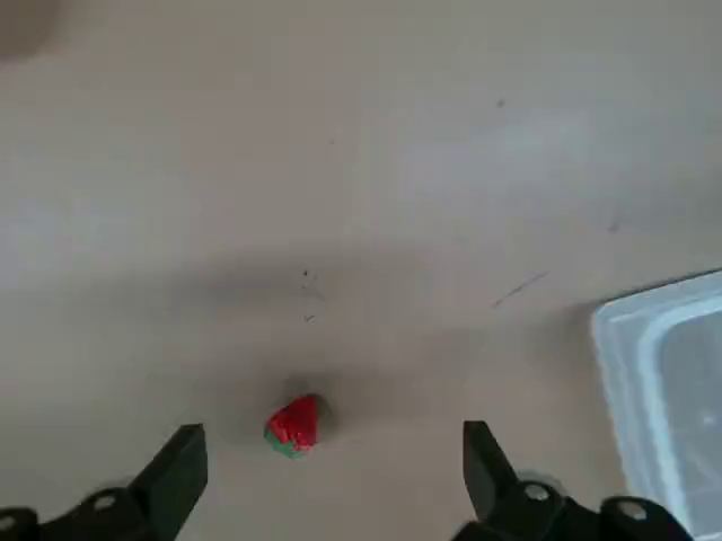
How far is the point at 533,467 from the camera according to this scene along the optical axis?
0.283m

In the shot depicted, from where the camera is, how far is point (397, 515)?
0.290 meters

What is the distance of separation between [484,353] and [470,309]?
0.098ft

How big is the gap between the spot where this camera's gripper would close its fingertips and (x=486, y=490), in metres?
0.061

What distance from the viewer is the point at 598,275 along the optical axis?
10.54 inches

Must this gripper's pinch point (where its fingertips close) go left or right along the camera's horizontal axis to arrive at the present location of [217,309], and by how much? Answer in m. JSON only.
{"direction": "left", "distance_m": 0.084}

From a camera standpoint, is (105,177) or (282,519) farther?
(282,519)

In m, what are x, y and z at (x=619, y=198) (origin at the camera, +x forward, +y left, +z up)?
(0.262, -0.156, 0.045)

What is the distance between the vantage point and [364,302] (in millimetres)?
274

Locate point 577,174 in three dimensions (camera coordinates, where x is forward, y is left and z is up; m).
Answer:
(0.261, -0.129, 0.059)

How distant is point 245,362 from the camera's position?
0.922 feet

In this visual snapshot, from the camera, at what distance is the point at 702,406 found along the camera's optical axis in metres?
0.274

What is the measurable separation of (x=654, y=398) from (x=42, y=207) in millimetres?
405

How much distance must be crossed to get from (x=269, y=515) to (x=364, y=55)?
0.302m

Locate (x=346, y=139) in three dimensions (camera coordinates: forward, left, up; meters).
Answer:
(0.263, 0.009, 0.080)

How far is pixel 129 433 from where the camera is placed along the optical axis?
0.289 meters

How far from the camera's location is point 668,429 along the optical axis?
277 millimetres

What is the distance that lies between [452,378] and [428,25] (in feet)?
0.704

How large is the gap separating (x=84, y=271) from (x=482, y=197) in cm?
25.5

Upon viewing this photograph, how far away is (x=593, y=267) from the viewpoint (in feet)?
0.877

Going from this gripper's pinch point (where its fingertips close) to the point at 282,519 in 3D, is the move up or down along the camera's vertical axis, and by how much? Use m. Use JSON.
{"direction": "down", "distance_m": 0.112}

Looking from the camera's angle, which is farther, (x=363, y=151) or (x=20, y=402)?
(x=20, y=402)

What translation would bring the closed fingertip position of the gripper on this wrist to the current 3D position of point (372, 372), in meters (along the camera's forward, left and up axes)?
(0.124, -0.015, -0.009)

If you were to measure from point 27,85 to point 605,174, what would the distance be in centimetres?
35.4

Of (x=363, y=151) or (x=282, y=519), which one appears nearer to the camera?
(x=363, y=151)
